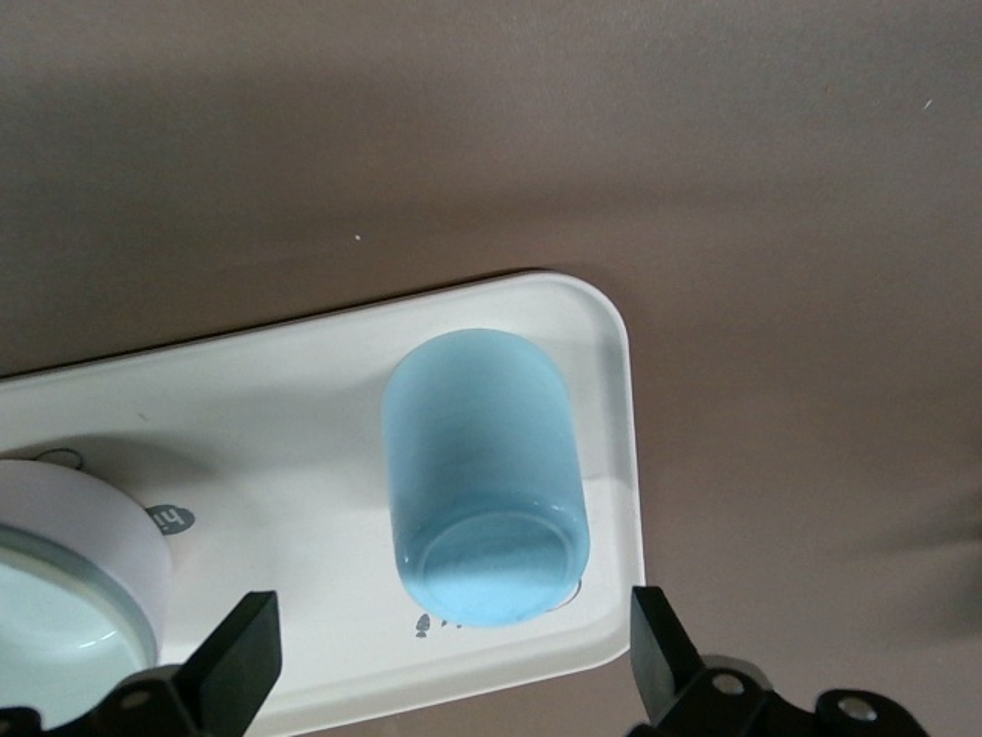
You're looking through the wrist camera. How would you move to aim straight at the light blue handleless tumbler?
Right by 0.3 inches, up by 1.3 inches.
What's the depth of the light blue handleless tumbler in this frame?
Approx. 6.3 inches.
